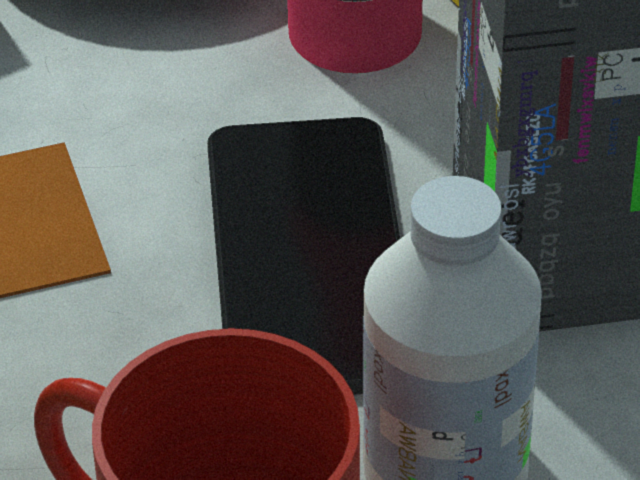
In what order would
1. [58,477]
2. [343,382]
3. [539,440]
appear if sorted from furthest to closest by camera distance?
[539,440] → [58,477] → [343,382]

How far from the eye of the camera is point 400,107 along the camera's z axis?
1.04 m

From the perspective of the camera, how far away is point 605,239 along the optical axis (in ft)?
2.99

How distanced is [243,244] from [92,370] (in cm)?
8.4

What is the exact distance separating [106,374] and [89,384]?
11.9 cm

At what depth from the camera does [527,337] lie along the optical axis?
0.82 metres

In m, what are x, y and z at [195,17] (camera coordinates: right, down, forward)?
(-0.056, -0.101, 1.085)

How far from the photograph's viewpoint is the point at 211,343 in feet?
2.66

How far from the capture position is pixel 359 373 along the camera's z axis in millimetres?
915

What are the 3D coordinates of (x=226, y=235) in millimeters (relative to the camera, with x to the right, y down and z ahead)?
(-38, -2, 971)

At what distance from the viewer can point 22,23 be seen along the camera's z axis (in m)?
1.08

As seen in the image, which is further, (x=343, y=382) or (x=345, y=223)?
(x=345, y=223)

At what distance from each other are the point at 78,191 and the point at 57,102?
0.06m

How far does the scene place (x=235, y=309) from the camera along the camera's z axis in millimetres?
941

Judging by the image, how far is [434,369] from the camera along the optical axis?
2.666ft

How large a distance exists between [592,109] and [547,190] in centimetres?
4.0

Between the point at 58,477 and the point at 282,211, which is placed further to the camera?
the point at 282,211
